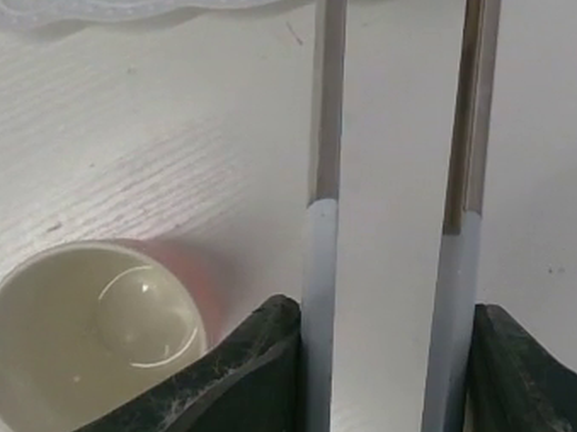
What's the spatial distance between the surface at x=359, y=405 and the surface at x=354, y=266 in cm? 7.2 cm
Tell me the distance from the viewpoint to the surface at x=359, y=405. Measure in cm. 37.6 cm
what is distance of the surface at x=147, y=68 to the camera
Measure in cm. 37.8 cm
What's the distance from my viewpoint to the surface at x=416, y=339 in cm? 37.5 cm
